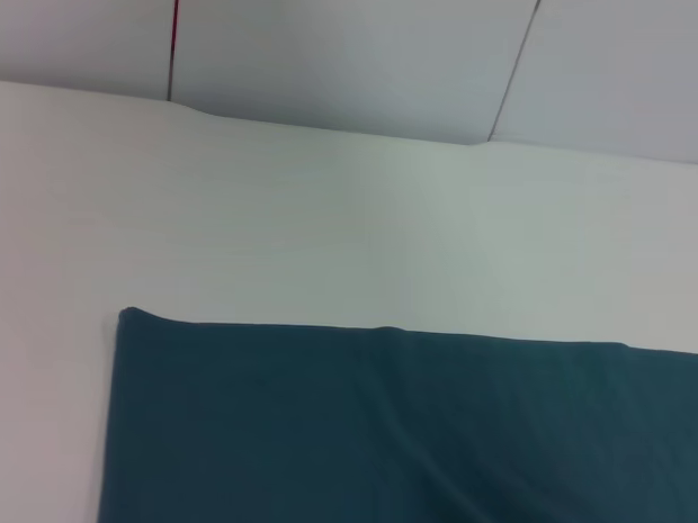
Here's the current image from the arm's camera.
Quick check: how far is the point at x=387, y=34 from the point at x=338, y=198? In cm, please. Roughly is fine. Number only.
=> 21
is the point at x=104, y=191 behind the point at x=403, y=96 depth-wise
=> Nope
How much distance separates the camera from the point at x=387, y=34? In cm, please. Roughly is fine. Number only.
=> 73
Say which is nearer to the lens: the point at x=176, y=310 or the point at x=539, y=242.
=> point at x=176, y=310
The point at x=539, y=242 is how far from the point at x=104, y=191? In cm, please. Roughly is fine. Number only.
=> 39
Tell me the distance from the camera to the point at x=338, y=198. In cm, please. Roughly is fine. Number only.
=> 64
how far away is the point at x=447, y=23 from the camera in this shot
In cm, please. Roughly is fine. Number only.
=> 74
Between the point at x=447, y=23 and the point at x=403, y=96, how far is it? In cm, please. Roughly is fine. Number only.
=> 9
